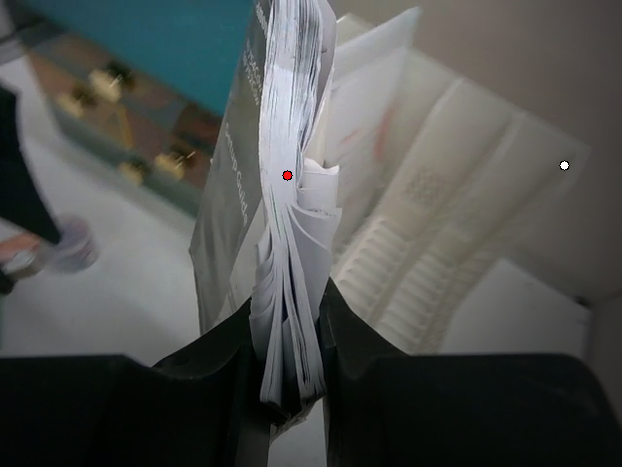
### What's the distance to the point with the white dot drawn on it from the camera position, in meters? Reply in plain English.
The distance from the camera to the point with the white dot drawn on it is 0.439 metres.

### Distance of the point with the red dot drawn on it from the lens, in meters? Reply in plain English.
The camera's distance to the point with the red dot drawn on it comes out to 0.098 metres.

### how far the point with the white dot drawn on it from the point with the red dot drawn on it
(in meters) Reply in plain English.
Measured point to point, the point with the white dot drawn on it and the point with the red dot drawn on it are 0.457 metres apart.

